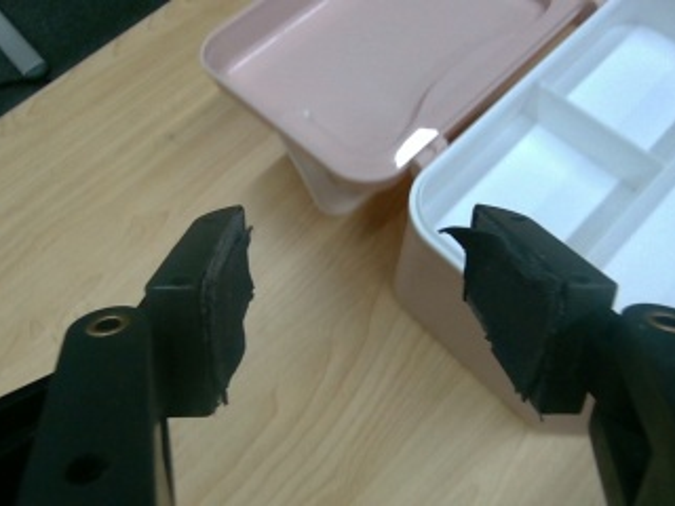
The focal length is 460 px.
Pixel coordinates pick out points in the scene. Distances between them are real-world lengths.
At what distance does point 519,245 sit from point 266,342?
0.818 feet

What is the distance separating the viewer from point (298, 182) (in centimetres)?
36.5

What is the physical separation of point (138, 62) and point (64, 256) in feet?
0.64

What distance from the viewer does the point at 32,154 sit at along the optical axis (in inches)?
14.90

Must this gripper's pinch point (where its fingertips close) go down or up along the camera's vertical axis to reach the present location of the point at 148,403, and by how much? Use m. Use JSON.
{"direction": "down", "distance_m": 0.024}

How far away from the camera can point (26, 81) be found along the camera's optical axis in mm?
1260

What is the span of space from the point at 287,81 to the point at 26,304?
249 millimetres

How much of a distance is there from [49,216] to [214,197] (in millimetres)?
132

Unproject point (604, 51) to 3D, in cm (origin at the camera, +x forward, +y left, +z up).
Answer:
(27.0, -15.7, 11.8)

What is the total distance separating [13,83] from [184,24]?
3.794 feet

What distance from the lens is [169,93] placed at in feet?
1.31

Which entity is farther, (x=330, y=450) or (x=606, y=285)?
(x=330, y=450)

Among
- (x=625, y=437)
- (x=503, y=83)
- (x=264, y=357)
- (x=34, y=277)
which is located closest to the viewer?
(x=625, y=437)

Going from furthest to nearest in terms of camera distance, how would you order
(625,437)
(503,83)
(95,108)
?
(95,108) > (503,83) > (625,437)

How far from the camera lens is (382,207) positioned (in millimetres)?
354

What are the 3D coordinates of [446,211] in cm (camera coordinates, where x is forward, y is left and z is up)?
(23.5, -5.5, 2.1)

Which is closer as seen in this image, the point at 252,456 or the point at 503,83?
the point at 503,83

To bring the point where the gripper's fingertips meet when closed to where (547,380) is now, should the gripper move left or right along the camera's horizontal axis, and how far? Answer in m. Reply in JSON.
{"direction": "right", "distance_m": 0.035}

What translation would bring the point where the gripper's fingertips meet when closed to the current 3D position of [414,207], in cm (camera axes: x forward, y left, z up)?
(10.2, -3.3, 1.6)

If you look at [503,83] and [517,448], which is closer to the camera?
[503,83]

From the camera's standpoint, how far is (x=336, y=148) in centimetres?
24.9

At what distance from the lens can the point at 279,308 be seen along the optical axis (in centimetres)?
32.5

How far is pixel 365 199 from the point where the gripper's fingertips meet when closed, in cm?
25.1

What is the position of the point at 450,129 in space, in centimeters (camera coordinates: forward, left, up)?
(24.4, -6.0, 6.6)

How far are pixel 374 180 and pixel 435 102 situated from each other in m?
0.07

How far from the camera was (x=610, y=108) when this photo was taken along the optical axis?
0.26 meters

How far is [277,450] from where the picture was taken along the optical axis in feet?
0.96
